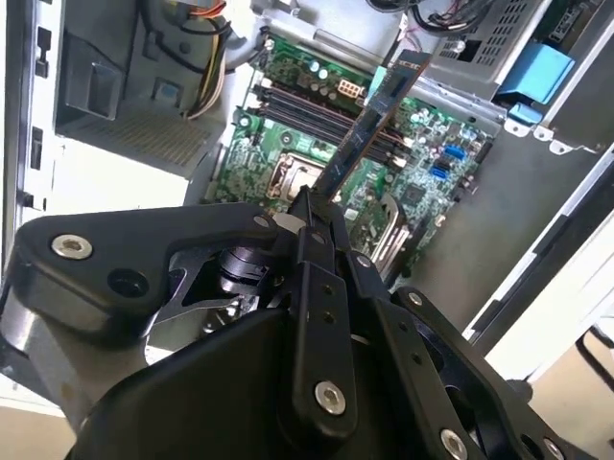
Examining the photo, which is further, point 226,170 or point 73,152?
point 226,170

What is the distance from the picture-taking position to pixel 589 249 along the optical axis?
1.514ft

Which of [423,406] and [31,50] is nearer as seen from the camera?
[423,406]

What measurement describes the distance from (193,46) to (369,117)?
0.826ft

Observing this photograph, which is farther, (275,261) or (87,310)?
(275,261)

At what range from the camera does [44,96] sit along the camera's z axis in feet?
0.679

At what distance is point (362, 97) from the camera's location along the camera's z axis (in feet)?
1.138

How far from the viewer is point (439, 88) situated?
14.39 inches

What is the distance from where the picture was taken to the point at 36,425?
1798mm

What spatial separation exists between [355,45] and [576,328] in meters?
0.485

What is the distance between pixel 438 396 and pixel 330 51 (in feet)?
1.104

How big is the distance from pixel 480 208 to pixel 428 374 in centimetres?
32.7

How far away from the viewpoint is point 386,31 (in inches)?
13.56

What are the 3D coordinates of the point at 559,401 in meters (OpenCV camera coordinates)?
(1.191, 0.807, 1.762)

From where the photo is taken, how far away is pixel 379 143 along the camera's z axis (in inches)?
14.59

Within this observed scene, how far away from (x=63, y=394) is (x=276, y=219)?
79 millimetres

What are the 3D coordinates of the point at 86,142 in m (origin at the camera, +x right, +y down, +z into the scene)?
(-0.135, -0.053, 0.231)

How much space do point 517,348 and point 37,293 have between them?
0.607 meters

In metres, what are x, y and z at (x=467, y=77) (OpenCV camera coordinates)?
(0.116, -0.109, 0.270)

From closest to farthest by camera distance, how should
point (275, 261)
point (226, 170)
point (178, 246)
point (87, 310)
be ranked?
point (87, 310) → point (178, 246) → point (275, 261) → point (226, 170)

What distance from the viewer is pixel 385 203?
0.371 meters

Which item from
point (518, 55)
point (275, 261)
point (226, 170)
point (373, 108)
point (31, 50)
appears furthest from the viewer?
point (226, 170)

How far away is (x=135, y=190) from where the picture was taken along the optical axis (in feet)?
0.799
